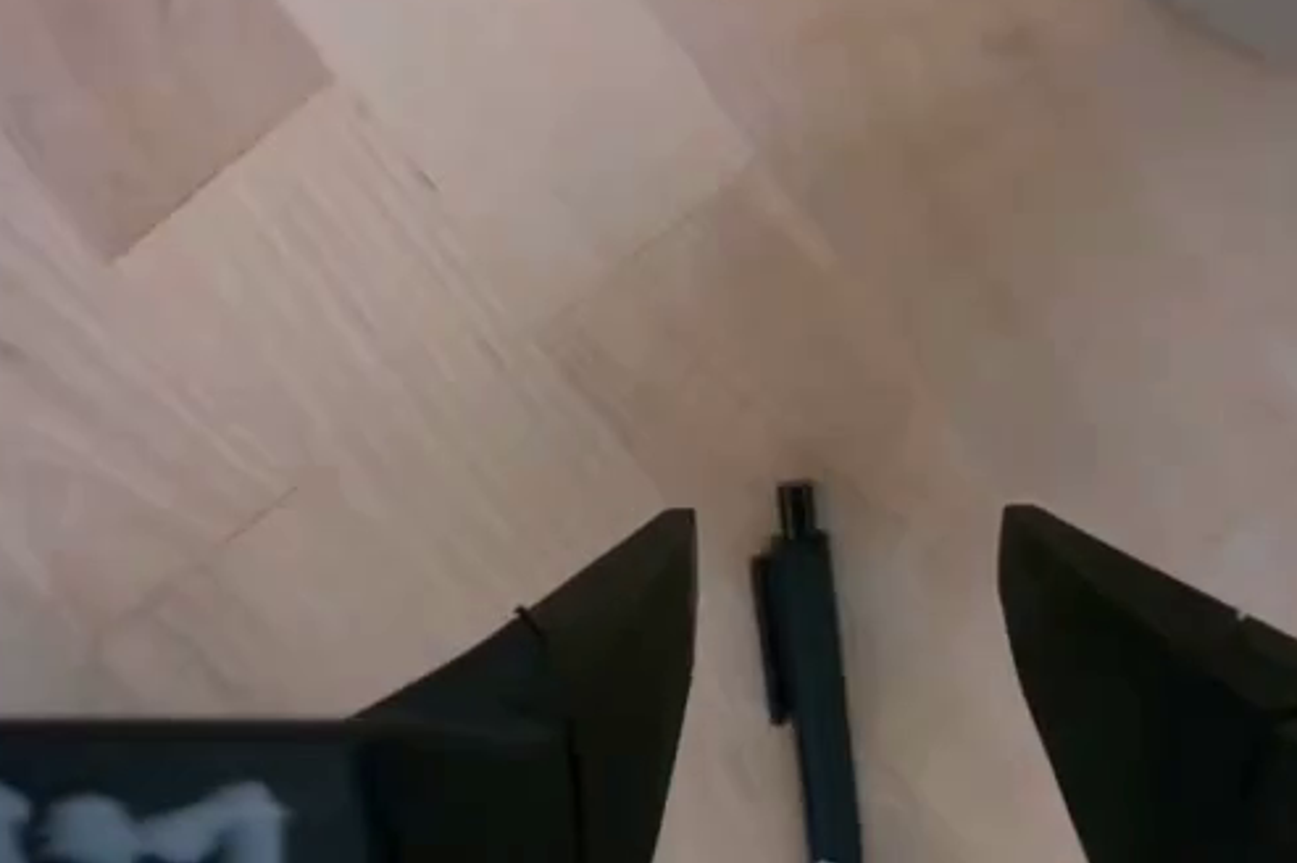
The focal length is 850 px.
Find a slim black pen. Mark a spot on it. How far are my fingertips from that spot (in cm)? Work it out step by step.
Where the fingertips would meet: pixel (846, 541), depth ≈ 10.9 cm
Slim black pen: pixel (814, 682), depth ≈ 14.1 cm
Forward = object depth - fingertip depth = 14.1 - 10.9 = 3.2 cm
Right of the fingertips ≈ -0.2 cm
Down from the fingertips ≈ 2.9 cm
Total distance = sqrt(forward^2 + right^2 + down^2) = sqrt(3.2^2 + (-0.2)^2 + 2.9^2) = 4.3 cm
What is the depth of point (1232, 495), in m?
0.143
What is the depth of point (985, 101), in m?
0.135
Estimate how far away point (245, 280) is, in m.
0.134
